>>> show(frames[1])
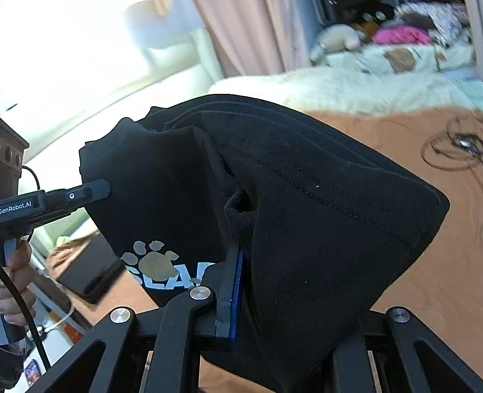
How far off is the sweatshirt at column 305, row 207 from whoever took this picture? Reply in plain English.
Looking through the camera, the sweatshirt at column 305, row 207 is about 8.7 cm away.
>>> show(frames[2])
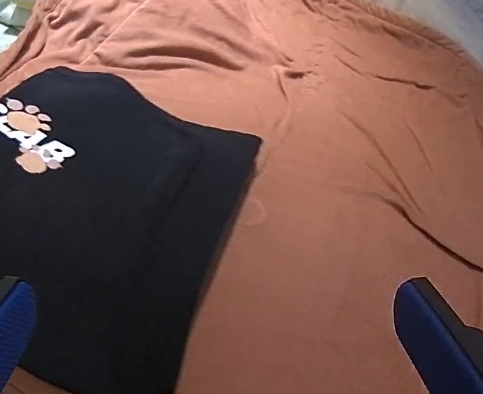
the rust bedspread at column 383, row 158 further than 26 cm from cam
yes
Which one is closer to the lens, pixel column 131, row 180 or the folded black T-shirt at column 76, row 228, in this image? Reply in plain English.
Depth-wise, of pixel column 131, row 180 and the folded black T-shirt at column 76, row 228, the nearer is the folded black T-shirt at column 76, row 228.
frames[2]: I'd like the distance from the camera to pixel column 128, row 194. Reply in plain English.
Pixel column 128, row 194 appears at a camera distance of 37.8 cm.
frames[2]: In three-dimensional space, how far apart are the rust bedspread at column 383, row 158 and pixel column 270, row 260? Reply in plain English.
The distance of the rust bedspread at column 383, row 158 from pixel column 270, row 260 is about 29.9 cm.
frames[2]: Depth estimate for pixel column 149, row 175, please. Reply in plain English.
In camera coordinates, pixel column 149, row 175 has a depth of 40.2 cm.
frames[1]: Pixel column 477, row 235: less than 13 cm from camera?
no
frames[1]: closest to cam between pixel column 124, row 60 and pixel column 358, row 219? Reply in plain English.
Looking at pixel column 124, row 60 and pixel column 358, row 219, the camera sits closer to pixel column 358, row 219.
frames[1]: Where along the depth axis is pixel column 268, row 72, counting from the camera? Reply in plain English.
The photo places pixel column 268, row 72 at a depth of 160.5 cm.
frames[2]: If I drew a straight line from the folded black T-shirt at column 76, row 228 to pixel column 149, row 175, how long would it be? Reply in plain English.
The segment joining the folded black T-shirt at column 76, row 228 and pixel column 149, row 175 has a length of 9.8 cm.
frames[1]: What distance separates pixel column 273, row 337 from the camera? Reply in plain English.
The camera is separated from pixel column 273, row 337 by 8.1 cm.
